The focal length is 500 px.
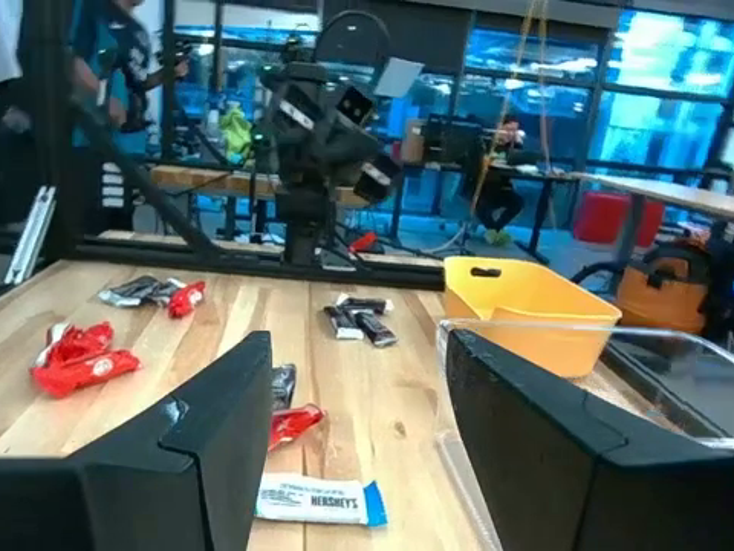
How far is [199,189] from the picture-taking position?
1.84 meters

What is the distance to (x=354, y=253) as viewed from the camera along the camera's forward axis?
0.83 m

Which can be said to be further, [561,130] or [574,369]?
[561,130]

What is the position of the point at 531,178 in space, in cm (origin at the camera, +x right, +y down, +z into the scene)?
(146.4, -87.1, 458.3)

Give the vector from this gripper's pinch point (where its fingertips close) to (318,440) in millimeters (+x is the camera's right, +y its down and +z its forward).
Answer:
(-41, 113, 285)

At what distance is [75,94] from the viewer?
647 mm

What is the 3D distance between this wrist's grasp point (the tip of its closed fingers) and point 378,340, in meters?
0.47

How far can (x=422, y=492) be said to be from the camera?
356 mm

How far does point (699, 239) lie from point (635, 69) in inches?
88.42

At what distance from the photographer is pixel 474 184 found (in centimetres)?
445.0

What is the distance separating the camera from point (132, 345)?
493 mm

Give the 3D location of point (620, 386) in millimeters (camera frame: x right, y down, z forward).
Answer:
(272, 120, 559)

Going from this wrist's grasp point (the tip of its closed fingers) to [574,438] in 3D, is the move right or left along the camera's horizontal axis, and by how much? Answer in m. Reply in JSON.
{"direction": "right", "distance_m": 0.024}

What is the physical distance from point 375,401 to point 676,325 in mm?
2978

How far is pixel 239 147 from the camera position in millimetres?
2138

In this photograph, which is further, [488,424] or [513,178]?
[513,178]

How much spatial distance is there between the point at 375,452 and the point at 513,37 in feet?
15.58

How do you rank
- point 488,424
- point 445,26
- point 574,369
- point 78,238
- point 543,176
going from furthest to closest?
point 543,176 → point 445,26 → point 78,238 → point 574,369 → point 488,424

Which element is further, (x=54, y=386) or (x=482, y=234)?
(x=482, y=234)

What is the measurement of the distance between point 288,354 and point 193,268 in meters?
0.29

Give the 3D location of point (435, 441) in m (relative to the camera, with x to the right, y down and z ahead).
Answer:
(0.055, 0.137, 0.417)

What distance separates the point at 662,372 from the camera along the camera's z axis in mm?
552

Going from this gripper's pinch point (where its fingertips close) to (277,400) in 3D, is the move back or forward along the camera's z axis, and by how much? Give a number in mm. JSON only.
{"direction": "forward", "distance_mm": 304}

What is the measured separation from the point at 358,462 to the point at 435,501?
62 millimetres

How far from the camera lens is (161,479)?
1.85 inches

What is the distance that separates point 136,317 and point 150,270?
0.17m

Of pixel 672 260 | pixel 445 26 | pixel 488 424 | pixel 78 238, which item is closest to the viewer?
pixel 488 424
